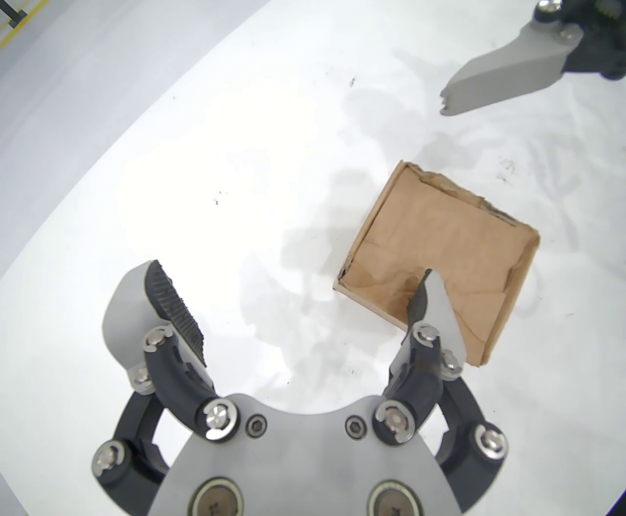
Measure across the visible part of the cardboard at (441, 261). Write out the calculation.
Physical size ≈ 8.7 cm
Opposite edges: (364, 223), (516, 299)
Size in pixels = sqrt((516 - 364)^2 + (299 - 223)^2) = 170 px
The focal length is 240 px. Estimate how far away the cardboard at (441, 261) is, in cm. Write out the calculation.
Distance from the camera = focal length * physical size / size in pixels = 240 * 8.7 / 170 = 12.3 cm
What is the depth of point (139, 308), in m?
0.073
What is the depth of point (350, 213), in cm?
20.6
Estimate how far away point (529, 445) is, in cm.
17.1
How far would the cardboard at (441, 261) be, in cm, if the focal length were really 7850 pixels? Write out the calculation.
Distance from the camera = focal length * physical size / size in pixels = 7850 * 8.7 / 170 = 401.7 cm
